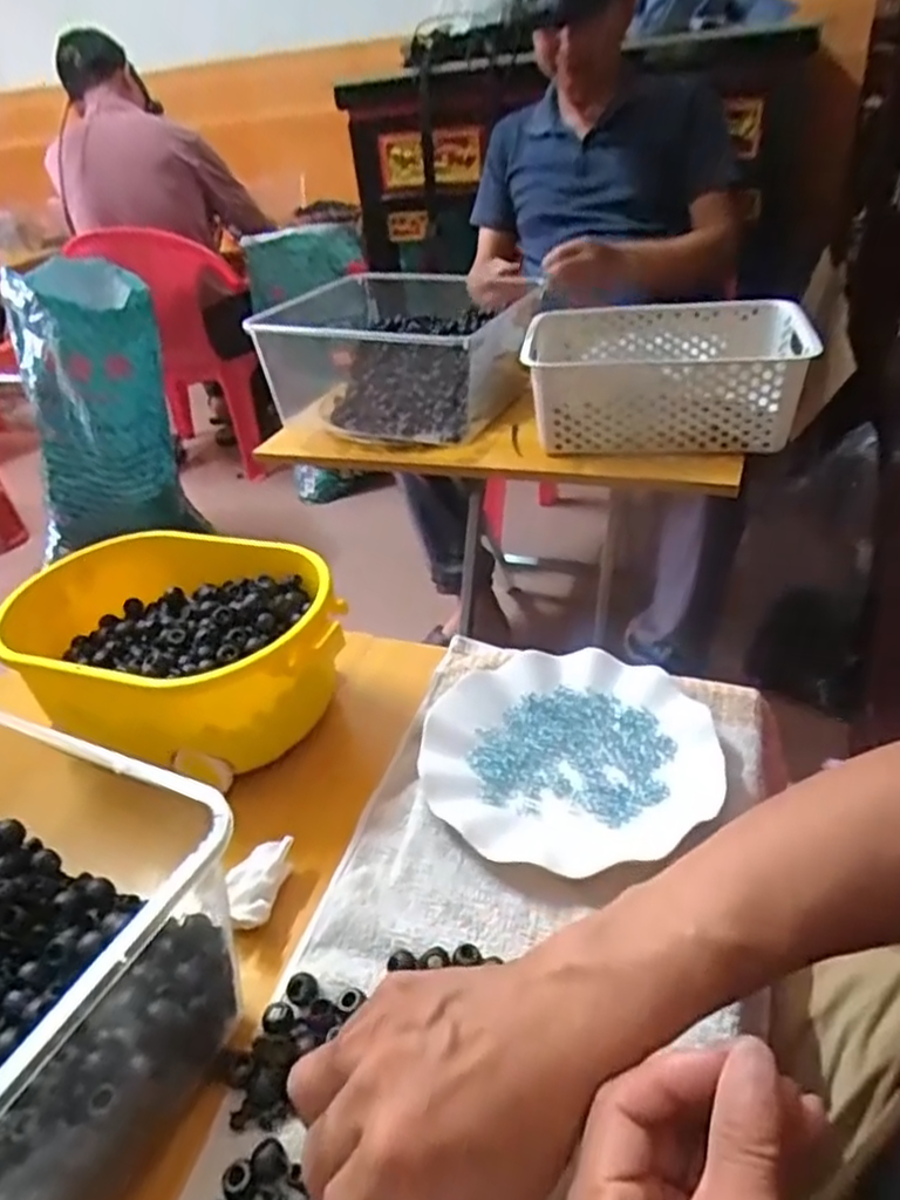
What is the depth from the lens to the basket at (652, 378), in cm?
94.0
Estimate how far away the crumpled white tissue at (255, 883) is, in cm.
44.6
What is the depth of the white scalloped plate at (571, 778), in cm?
51.1
